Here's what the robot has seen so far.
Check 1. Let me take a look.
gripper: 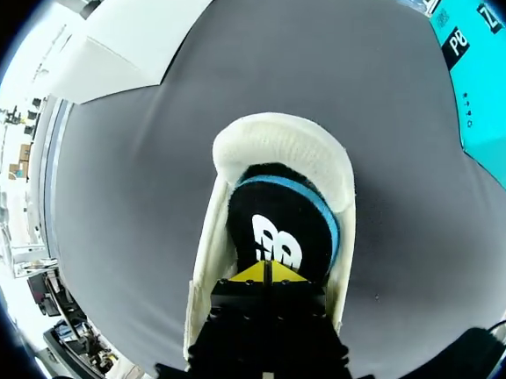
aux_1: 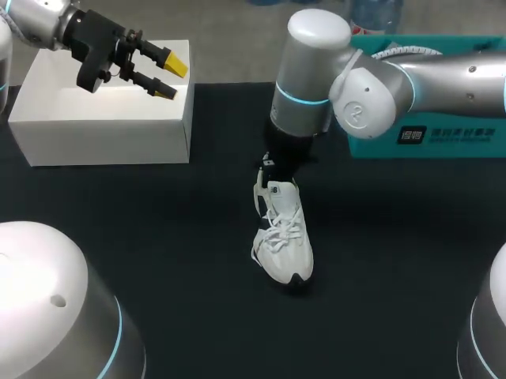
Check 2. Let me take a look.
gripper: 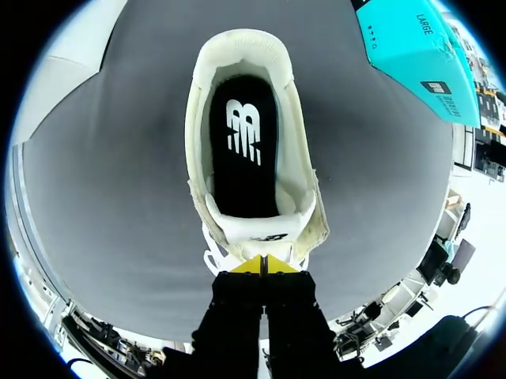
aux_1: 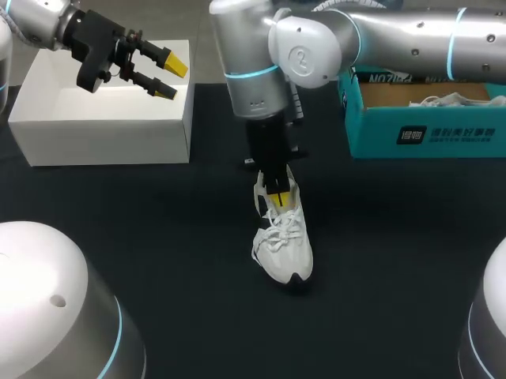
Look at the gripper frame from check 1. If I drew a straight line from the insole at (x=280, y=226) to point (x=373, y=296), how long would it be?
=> Best guess: 0.151 meters.
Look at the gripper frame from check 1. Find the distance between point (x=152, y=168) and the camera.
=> The camera is 0.196 meters from point (x=152, y=168).
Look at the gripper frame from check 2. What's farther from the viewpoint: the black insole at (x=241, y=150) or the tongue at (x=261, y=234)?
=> The more distant is the black insole.
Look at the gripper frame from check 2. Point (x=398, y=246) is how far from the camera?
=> It's roughly 0.340 meters from the lens.
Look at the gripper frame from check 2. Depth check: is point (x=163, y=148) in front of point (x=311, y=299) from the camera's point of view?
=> No.
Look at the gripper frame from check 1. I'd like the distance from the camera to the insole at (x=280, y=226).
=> I'd estimate 0.081 meters.
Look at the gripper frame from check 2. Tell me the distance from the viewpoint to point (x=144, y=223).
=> Its depth is about 0.176 meters.
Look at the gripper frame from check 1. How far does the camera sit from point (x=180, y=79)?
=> Maybe 0.190 meters.
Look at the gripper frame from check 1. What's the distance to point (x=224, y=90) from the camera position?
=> Around 0.175 meters.
